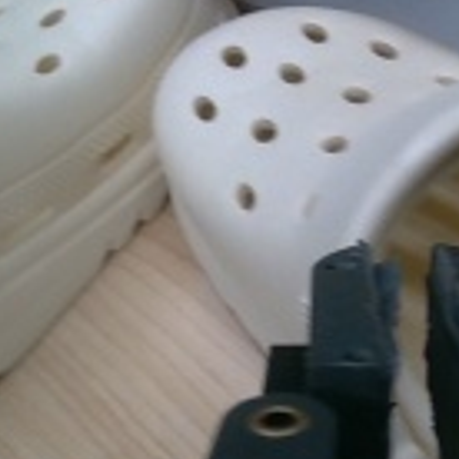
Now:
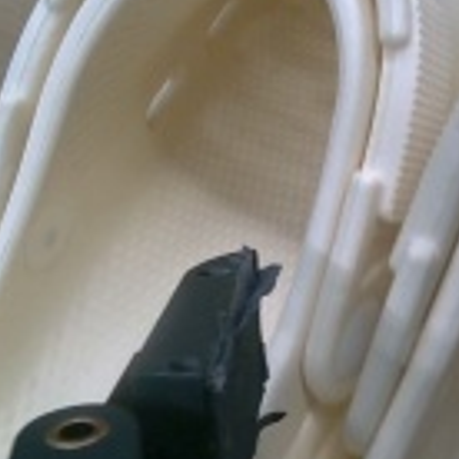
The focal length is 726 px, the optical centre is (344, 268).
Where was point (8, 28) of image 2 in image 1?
out of view
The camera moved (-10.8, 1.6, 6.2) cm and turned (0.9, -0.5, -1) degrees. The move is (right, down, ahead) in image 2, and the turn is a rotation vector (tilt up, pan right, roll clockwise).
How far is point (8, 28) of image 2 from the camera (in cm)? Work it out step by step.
In image 1: out of view, so can't triangulate
Estimated depth ≈ 29.5 cm
